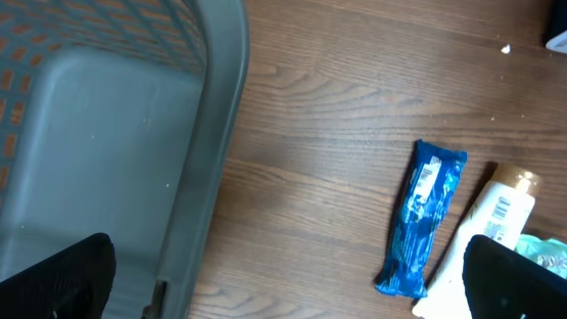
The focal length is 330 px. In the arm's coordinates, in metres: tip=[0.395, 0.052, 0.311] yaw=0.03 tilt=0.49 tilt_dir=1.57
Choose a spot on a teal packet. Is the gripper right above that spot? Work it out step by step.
Teal packet: at (550, 253)
Where the gripper would land: (278, 171)
Gap right in the picture ≈ 0.315 m
Gap up in the picture ≈ -0.086 m
Picture right, in the arm's axes = (cos(yaw), sin(yaw)) = (cos(0.03), sin(0.03)) = (1.000, 0.030)
Picture up, in the arm's axes = (-sin(yaw), cos(yaw)) = (-0.030, 1.000)
Move = gap right · picture right + gap up · picture up = 0.315 · (1.000, 0.030) + (-0.086) · (-0.030, 1.000) = (0.318, -0.077) m
Target = tip + move = (0.395, 0.052) + (0.318, -0.077) = (0.713, -0.025) m
Distance to move = √(0.318² + (-0.077)²) = 0.327 m
Lined up (within 0.02 m)? 0.327 ≥ 0.02, so no
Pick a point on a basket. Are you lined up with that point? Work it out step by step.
Basket: at (100, 29)
Where the gripper would land: (278, 171)
Gap right in the picture ≈ -0.171 m
Gap up in the picture ≈ 0.140 m
Picture right, in the arm's axes = (cos(yaw), sin(yaw)) = (cos(0.03), sin(0.03)) = (1.000, 0.030)
Picture up, in the arm's axes = (-sin(yaw), cos(yaw)) = (-0.030, 1.000)
Move = gap right · picture right + gap up · picture up = -0.171 · (1.000, 0.030) + 0.140 · (-0.030, 1.000) = (-0.175, 0.135) m
Target = tip + move = (0.395, 0.052) + (-0.175, 0.135) = (0.220, 0.187) m
Distance to move = √((-0.175)² + 0.135²) = 0.221 m
Lined up (within 0.02 m)? 0.221 ≥ 0.02, so no
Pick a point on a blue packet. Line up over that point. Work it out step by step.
Blue packet: at (438, 167)
Where the gripper would land: (278, 171)
Gap right in the picture ≈ 0.186 m
Gap up in the picture ≈ 0.010 m
Picture right, in the arm's axes = (cos(yaw), sin(yaw)) = (cos(0.03), sin(0.03)) = (1.000, 0.030)
Picture up, in the arm's axes = (-sin(yaw), cos(yaw)) = (-0.030, 1.000)
Move = gap right · picture right + gap up · picture up = 0.186 · (1.000, 0.030) + 0.010 · (-0.030, 1.000) = (0.186, 0.016) m
Target = tip + move = (0.395, 0.052) + (0.186, 0.016) = (0.581, 0.068) m
Distance to move = √(0.186² + 0.016²) = 0.187 m
Lined up before moving (within 0.02 m)? 0.187 ≥ 0.02, so no
